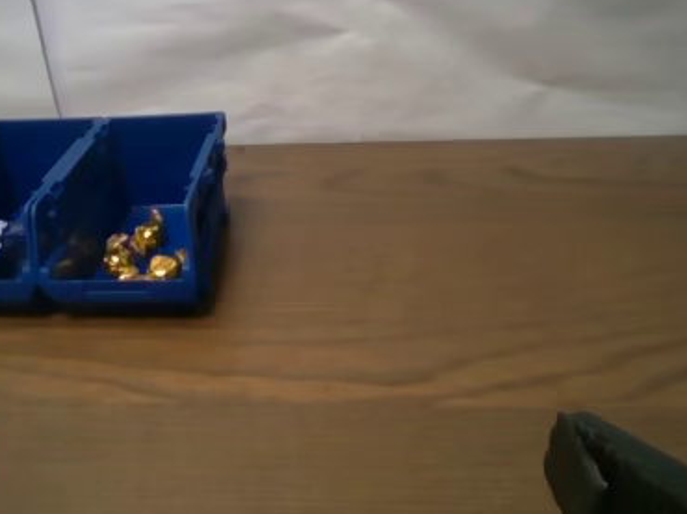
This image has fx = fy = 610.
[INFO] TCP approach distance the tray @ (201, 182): 27.9 cm
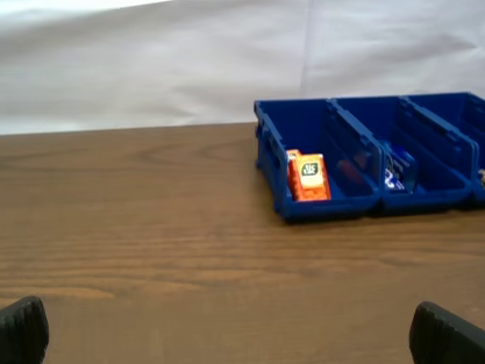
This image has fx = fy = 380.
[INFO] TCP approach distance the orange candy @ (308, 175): 29.7 cm
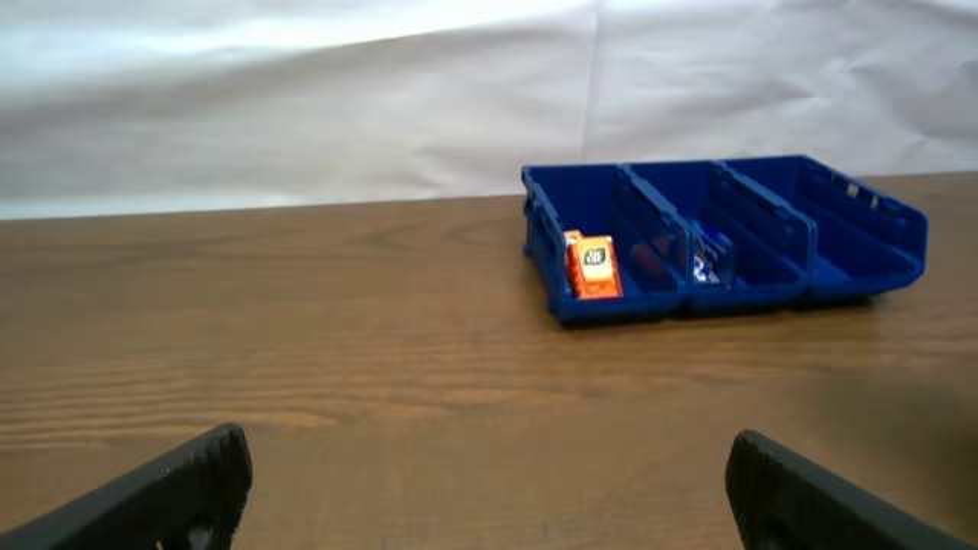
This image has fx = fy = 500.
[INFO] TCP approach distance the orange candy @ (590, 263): 29.7 cm
